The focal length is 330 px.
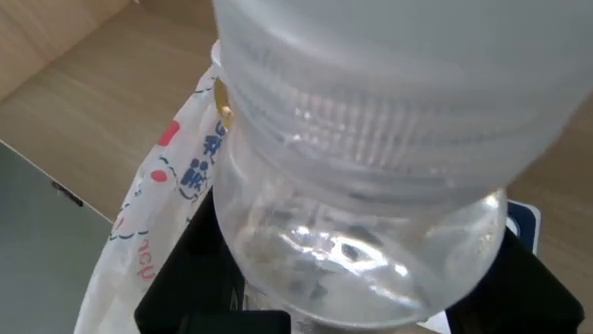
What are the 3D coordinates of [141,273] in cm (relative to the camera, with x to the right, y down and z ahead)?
(-11.0, 7.6, 23.3)

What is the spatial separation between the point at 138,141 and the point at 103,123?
8.1 cm

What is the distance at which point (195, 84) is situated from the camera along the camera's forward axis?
1.741 feet

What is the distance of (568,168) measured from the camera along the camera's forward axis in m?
0.36

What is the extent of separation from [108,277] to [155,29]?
555mm

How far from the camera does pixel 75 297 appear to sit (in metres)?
1.06

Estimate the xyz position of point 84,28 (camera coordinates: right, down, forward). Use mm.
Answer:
(-357, -234, 555)

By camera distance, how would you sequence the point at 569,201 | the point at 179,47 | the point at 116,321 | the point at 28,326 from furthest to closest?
the point at 28,326, the point at 179,47, the point at 569,201, the point at 116,321

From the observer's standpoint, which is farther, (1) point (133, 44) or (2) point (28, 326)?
(2) point (28, 326)

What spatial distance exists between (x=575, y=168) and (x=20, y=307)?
58.23 inches

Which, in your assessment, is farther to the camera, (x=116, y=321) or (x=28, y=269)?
(x=28, y=269)

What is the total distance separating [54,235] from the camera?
3.977ft

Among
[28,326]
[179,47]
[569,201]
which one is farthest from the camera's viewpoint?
[28,326]

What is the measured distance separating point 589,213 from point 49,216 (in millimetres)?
1577

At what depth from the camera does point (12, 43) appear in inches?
19.36

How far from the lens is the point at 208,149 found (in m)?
0.30

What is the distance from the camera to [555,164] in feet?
1.20

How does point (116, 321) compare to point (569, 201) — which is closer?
point (116, 321)

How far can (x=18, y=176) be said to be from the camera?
1.40 m

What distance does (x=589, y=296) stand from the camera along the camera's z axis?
0.29m

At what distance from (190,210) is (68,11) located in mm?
470

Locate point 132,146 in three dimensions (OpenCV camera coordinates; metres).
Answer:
(-0.233, -0.029, 0.469)

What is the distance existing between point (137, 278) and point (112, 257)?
2.5 cm
